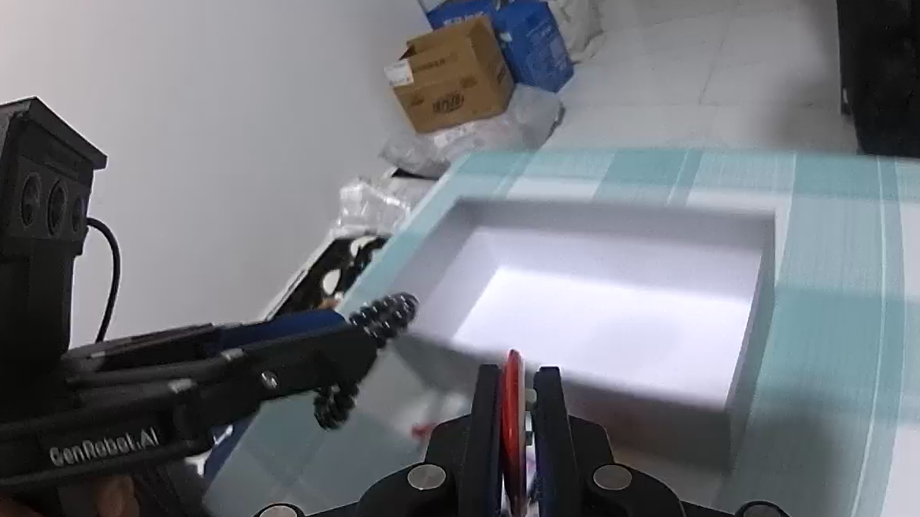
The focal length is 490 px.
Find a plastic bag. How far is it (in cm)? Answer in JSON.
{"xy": [532, 114], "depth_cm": 122.0}
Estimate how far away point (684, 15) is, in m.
1.603
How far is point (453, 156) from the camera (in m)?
1.147
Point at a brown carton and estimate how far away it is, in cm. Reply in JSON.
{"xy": [449, 79], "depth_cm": 113.7}
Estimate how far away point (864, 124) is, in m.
0.404
